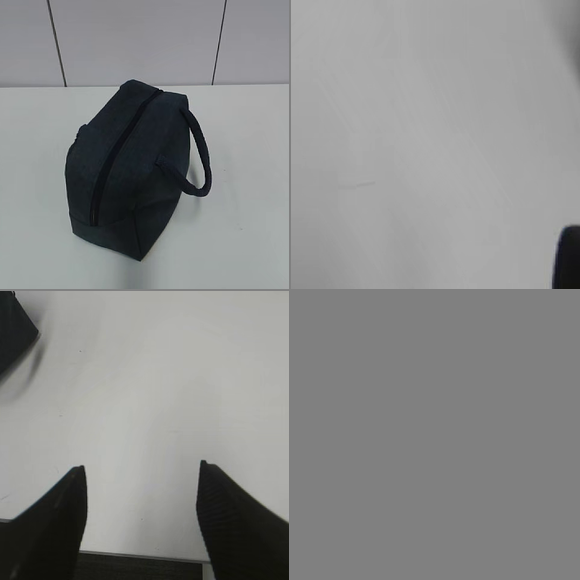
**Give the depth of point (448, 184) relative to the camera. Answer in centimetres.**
39.7

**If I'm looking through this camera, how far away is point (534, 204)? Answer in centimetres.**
38.8

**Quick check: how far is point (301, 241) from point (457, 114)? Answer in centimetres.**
14.8

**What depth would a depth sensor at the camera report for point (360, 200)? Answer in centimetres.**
39.0

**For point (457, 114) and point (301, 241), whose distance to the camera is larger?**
point (457, 114)

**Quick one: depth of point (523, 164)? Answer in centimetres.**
40.7

